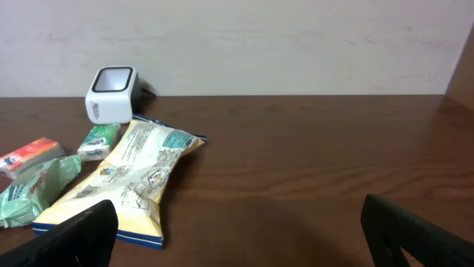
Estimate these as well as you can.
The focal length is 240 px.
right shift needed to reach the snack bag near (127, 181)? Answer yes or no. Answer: No
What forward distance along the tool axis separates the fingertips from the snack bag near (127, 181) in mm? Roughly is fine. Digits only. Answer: 164
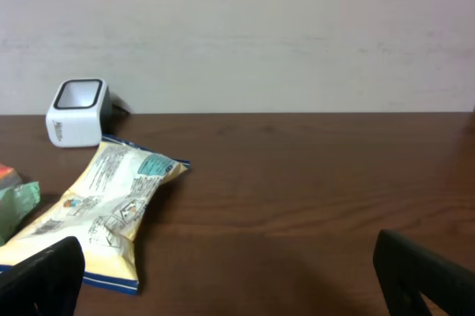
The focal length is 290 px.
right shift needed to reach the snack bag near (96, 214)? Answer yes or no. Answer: No
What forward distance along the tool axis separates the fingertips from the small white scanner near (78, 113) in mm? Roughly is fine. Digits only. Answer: 374
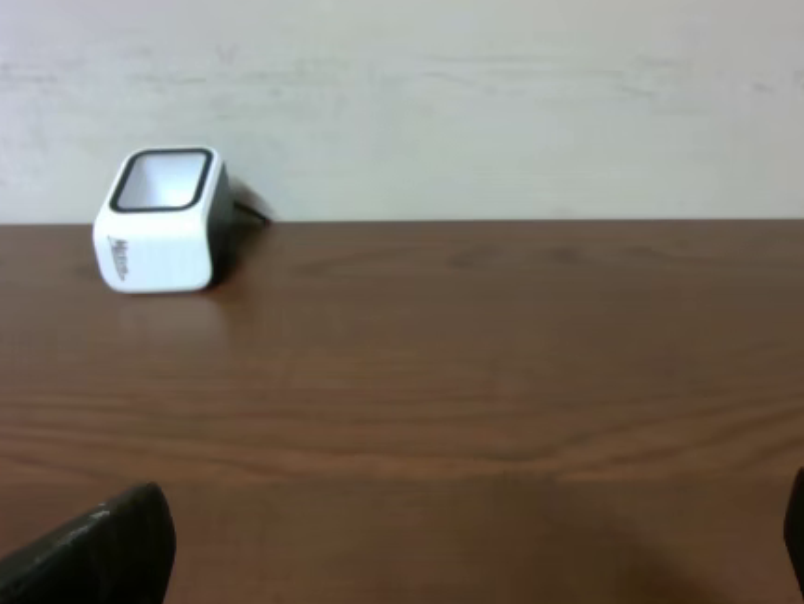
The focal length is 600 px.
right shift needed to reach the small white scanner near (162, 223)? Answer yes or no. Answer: No
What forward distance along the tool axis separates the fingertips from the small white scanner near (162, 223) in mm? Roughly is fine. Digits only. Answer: 374
